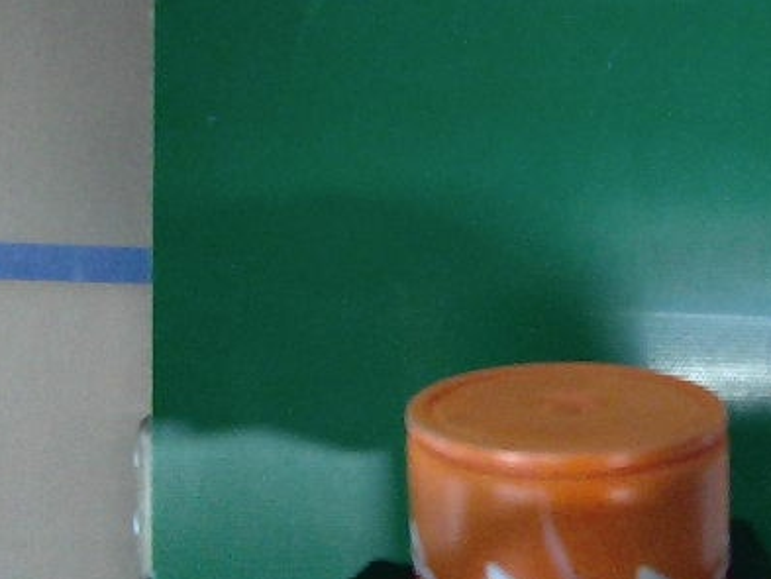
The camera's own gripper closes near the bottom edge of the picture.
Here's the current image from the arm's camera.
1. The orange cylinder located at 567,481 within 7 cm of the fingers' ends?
Yes
